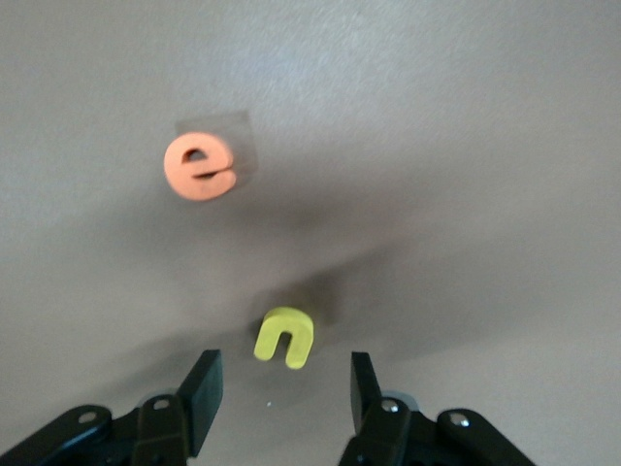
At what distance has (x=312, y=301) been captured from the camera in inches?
6.54

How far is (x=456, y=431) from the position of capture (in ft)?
0.330

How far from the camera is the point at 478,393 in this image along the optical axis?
17.7 centimetres

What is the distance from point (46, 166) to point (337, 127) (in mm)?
119

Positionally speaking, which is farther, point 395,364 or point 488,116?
point 395,364

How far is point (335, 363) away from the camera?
0.571ft

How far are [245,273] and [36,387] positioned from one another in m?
0.120

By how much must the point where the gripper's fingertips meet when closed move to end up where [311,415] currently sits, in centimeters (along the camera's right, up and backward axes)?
(1.0, -2.8, -1.8)

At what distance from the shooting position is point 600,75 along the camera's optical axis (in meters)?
0.140

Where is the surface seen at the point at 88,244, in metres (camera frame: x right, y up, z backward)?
(-0.096, -0.004, -0.160)

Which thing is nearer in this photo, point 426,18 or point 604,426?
point 426,18

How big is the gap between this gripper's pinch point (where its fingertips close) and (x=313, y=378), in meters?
0.019

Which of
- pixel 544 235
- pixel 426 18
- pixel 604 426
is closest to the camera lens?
pixel 426 18

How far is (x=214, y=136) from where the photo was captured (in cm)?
14.8

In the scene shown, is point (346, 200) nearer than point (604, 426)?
Yes

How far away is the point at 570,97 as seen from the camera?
0.142 metres

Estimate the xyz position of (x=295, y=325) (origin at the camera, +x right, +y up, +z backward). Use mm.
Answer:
(-7, -39, -159)

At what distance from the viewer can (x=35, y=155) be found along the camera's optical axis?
0.494 feet

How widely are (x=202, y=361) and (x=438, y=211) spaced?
111 millimetres

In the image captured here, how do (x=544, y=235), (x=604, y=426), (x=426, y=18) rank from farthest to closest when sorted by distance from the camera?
1. (x=604, y=426)
2. (x=544, y=235)
3. (x=426, y=18)

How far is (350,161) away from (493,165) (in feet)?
0.187

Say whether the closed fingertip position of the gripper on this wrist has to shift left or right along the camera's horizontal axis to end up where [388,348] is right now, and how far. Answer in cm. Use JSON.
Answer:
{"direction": "right", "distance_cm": 4.5}

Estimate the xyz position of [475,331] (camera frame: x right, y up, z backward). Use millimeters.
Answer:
(73, -44, -168)

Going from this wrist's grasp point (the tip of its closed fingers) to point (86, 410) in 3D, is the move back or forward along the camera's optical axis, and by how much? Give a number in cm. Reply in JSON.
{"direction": "back", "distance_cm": 5.4}

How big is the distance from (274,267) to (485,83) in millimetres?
111

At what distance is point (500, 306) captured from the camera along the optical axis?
165mm

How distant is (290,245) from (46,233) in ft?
0.344
